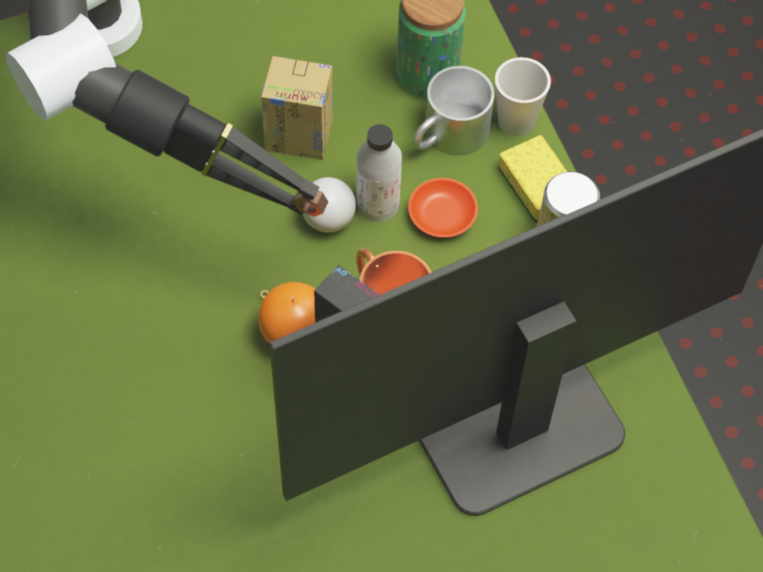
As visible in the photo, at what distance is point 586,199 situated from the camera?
1.938 m

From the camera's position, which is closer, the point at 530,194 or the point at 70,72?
the point at 70,72

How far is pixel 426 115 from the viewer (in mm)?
2096

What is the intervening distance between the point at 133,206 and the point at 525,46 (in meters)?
1.203

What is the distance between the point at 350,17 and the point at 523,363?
693 millimetres

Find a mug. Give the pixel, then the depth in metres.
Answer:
(457, 112), 2.139 metres

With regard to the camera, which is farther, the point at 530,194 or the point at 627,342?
the point at 530,194

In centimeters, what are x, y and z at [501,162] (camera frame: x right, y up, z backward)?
(15.0, 15.4, -208.3)

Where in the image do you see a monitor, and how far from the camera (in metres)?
[516,338], 1.699 metres

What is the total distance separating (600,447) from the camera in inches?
75.09

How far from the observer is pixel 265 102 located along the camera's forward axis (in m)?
2.016

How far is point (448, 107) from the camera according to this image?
7.029 ft

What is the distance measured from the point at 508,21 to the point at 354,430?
1545 mm

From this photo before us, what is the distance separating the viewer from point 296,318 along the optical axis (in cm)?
191.0

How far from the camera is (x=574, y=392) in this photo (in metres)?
1.940

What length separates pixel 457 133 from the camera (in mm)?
2069

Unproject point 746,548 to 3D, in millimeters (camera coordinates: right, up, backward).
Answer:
(408, -294, -1861)

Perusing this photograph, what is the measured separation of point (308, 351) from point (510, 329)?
265 millimetres

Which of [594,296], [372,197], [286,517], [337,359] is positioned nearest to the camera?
[337,359]
